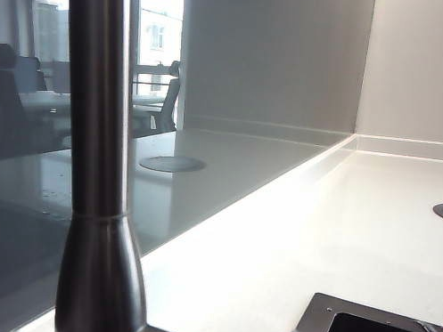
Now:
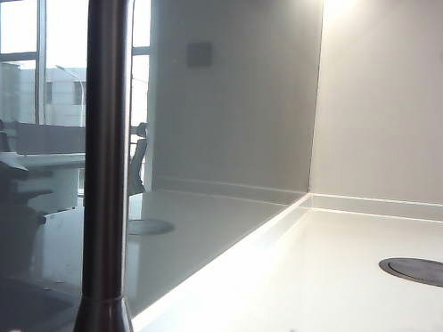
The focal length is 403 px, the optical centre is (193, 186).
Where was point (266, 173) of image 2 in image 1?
[309, 106]
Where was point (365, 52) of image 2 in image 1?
out of view
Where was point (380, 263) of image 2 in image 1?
[434, 208]
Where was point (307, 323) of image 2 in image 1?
[350, 266]
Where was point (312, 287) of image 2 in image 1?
[356, 231]
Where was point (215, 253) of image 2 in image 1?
[248, 190]
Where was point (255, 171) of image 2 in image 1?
[296, 102]
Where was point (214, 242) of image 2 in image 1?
[247, 178]
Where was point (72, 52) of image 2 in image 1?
out of view
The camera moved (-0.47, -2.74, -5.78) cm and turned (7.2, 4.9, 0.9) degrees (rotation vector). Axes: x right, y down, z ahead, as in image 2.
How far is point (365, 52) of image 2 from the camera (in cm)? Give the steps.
Same point in image 1: out of view, so can't triangulate
Depth by eye ≈ 127.3 cm
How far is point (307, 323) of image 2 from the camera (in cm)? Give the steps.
Same point in image 1: (350, 266)
Lens distortion: small
Corrected for the turn = (350, 266) rotated by (-7.2, -4.9, -0.9) degrees = (317, 315)
Parallax in x = 317 - 307 = 10 px
Pixels from centre = 317 - 193 = 124 px
Depth = (focal length × move right - pixels from centre × move ahead) / parallax = (403 × (-0.47) - 124 × (-5.78)) / 10 = (-189.41 - (-716.72)) / 10 = 527.31 / 10 = 52.7 cm
